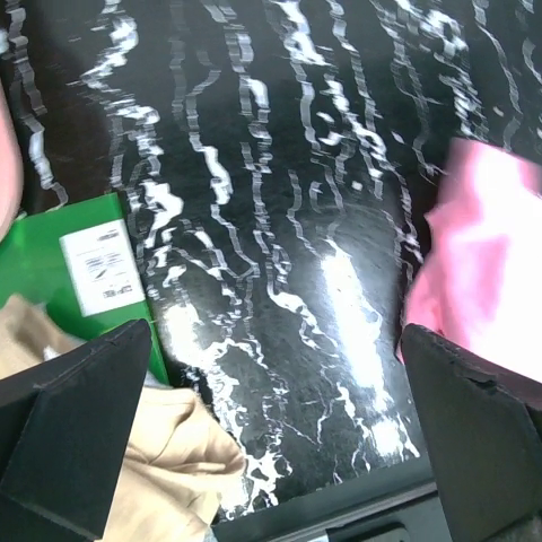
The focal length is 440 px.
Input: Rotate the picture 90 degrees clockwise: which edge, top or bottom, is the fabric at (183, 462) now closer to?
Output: top
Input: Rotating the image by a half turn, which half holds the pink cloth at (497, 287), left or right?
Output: left
